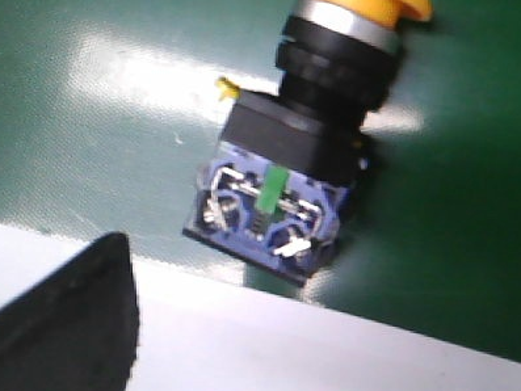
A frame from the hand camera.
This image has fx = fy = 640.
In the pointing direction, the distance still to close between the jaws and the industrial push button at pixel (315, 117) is 50 millimetres.
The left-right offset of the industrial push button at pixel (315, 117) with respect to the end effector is 13 millimetres to the left.
